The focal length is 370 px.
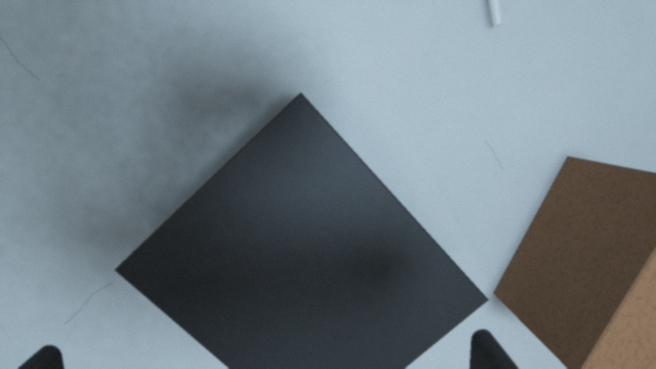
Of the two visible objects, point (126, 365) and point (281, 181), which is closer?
point (281, 181)

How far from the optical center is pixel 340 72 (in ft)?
0.671

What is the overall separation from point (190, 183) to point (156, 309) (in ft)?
0.269

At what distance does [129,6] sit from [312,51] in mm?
96

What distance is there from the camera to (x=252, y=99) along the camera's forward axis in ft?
0.673

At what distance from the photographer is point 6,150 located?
20.4 cm

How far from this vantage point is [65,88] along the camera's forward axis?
0.199 meters

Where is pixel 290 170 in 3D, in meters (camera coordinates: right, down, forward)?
(-0.016, -0.006, 0.163)

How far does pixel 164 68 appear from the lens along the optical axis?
0.199 meters

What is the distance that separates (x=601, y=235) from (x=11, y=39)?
1.021 ft

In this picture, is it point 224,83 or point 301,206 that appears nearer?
point 301,206

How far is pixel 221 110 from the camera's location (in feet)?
0.673

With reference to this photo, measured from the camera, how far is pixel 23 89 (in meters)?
0.198

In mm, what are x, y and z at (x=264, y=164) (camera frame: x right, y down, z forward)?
(-27, -9, 162)

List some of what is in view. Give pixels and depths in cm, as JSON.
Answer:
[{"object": "box", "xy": [301, 259], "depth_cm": 17.2}]

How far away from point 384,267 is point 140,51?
0.551 ft

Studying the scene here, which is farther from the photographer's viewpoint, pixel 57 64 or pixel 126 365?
pixel 126 365

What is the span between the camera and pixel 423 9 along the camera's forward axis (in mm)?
200
